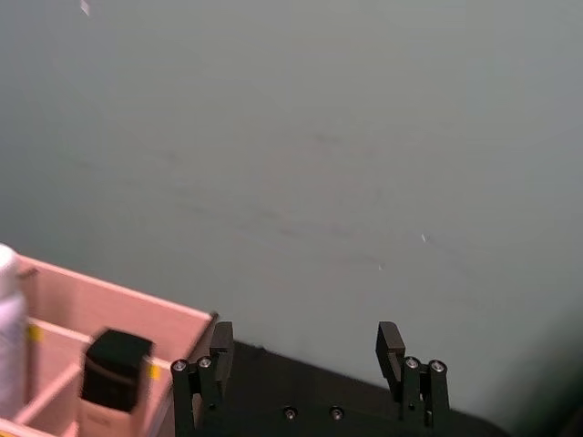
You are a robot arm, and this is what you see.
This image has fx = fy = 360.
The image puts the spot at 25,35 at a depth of 42.5 cm.
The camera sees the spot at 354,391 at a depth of 44.5 cm.
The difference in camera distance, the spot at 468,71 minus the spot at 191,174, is -7.8 cm.
